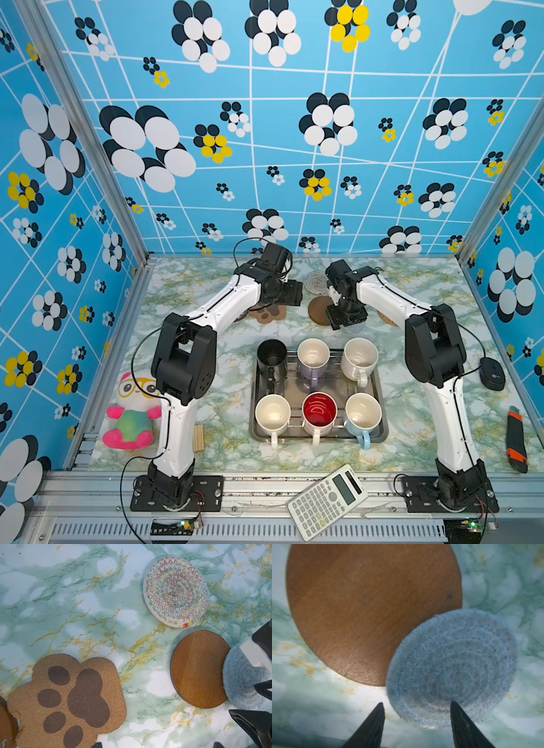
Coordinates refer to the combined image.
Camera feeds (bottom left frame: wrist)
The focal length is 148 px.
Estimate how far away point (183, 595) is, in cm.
23.1
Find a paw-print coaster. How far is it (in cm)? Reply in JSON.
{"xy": [68, 707], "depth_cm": 17.9}
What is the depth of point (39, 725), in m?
0.170
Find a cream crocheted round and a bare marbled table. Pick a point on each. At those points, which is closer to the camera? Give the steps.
Cream crocheted round: pixel (175, 591), depth ~ 22.8 cm
Bare marbled table: pixel (4, 611), depth ~ 17.4 cm
Comparison: 17.4 < 22.8
Answer: bare marbled table
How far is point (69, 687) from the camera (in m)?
0.181
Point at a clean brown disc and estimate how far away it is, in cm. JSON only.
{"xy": [196, 670], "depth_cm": 21.9}
